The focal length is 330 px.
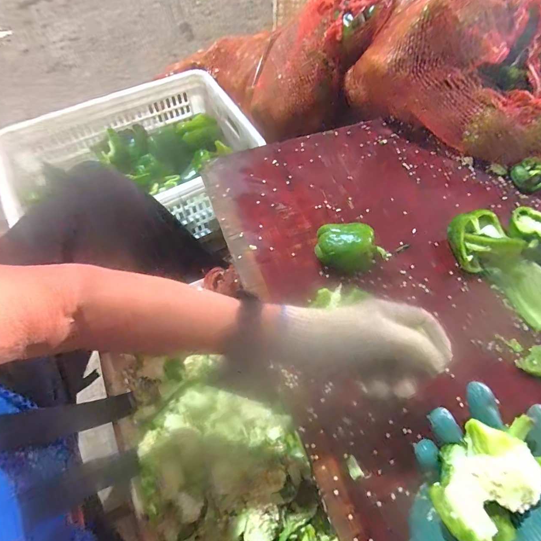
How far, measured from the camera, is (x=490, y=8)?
1.771ft

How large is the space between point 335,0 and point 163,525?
3.131 feet

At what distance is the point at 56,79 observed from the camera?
125.2 centimetres

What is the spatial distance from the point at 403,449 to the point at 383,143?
51.2 cm

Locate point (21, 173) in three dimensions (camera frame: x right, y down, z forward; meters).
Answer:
(-0.588, -0.230, 0.783)

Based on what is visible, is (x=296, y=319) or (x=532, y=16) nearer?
(x=296, y=319)

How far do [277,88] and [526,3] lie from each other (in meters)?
0.45

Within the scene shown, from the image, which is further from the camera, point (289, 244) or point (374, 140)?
point (374, 140)

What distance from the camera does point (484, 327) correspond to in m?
0.46

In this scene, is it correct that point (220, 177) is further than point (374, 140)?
No

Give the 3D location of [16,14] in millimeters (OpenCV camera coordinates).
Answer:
(-1057, -1068, 1375)

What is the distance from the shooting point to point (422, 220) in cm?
54.3

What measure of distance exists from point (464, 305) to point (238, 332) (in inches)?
13.72

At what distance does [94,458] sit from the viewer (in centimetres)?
38.9

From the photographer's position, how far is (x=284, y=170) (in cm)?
58.9

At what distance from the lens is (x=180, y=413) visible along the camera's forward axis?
19.69 inches

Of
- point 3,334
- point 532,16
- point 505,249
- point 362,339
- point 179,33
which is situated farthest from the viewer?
point 179,33

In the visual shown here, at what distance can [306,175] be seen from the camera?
0.58 meters

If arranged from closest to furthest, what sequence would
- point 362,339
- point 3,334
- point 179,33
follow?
point 3,334 < point 362,339 < point 179,33

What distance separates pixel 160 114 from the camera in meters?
0.88

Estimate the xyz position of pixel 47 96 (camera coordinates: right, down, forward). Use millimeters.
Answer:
(-830, -651, 1234)

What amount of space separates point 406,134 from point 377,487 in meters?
0.58

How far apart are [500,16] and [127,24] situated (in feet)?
4.98
